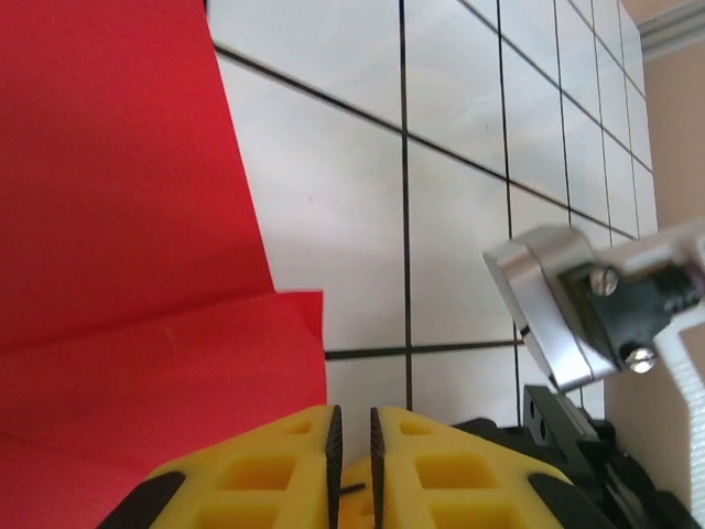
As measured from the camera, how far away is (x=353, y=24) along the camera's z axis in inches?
7.38

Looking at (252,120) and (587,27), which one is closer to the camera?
(252,120)

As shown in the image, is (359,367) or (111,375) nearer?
(111,375)

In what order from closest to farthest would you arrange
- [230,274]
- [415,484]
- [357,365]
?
[415,484], [230,274], [357,365]

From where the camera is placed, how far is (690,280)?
9.7 cm

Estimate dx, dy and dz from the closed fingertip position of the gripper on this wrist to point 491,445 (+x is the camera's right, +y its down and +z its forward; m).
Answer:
(0.022, -0.005, -0.022)

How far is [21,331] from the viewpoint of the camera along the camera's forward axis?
0.325 ft

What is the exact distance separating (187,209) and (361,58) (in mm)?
109

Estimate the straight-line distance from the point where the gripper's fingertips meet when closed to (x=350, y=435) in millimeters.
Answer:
77

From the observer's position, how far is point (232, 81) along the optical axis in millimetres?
144

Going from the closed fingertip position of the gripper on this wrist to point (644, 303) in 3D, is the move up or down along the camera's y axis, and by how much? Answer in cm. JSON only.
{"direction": "up", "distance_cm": 2.6}

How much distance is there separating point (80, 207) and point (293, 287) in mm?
69

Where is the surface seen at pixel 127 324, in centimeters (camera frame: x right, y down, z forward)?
(-5.9, 1.5, 11.5)

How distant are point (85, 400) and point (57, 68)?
8.3cm

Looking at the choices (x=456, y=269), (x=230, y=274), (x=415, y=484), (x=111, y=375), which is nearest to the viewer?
(x=415, y=484)

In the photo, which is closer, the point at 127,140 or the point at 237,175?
the point at 127,140

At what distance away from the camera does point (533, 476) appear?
63mm

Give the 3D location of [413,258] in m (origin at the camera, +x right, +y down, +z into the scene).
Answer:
(0.029, -0.004, 0.200)

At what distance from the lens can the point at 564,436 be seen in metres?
0.13

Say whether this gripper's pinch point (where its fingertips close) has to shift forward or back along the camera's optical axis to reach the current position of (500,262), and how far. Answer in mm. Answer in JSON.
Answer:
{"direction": "forward", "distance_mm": 23}

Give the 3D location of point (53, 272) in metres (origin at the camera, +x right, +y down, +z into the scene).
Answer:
(-0.072, 0.001, 0.104)

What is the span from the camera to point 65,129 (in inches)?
4.29

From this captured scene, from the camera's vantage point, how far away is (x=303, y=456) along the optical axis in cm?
6.9

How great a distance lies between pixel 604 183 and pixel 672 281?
363 millimetres

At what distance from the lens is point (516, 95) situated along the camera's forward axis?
0.29 m

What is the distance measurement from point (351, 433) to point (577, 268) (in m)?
0.10

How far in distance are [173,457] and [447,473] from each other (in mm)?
83
